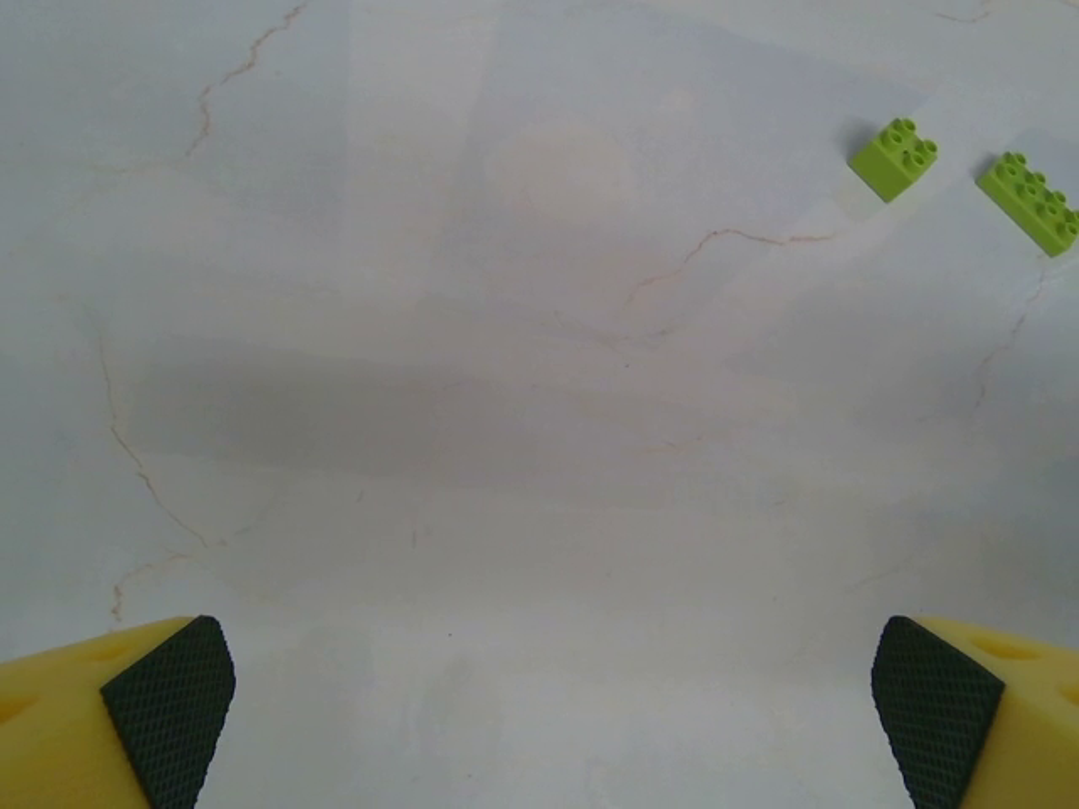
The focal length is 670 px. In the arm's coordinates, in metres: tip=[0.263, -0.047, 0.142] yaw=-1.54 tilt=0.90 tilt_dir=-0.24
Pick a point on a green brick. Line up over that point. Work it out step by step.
Green brick: pixel (1014, 186)
Going straight down, the gripper lands at: (421, 673)
Gap right in the picture ≈ 0.323 m
Gap up in the picture ≈ 0.261 m
Picture right, in the arm's axes = (cos(yaw), sin(yaw)) = (cos(-1.54), sin(-1.54)) = (0.031, -1.000)
Picture up, in the arm's axes = (-sin(yaw), cos(yaw)) = (1.000, 0.031)
Move = gap right · picture right + gap up · picture up = 0.323 · (0.031, -1.000) + 0.261 · (1.000, 0.031) = (0.271, -0.315) m
Target = tip + move = (0.263, -0.047) + (0.271, -0.315) = (0.534, -0.362) m
Length of the move = √(0.271² + (-0.315)²) = 0.416 m
Already lined up (within 0.02 m)? 0.416 ≥ 0.02, so no
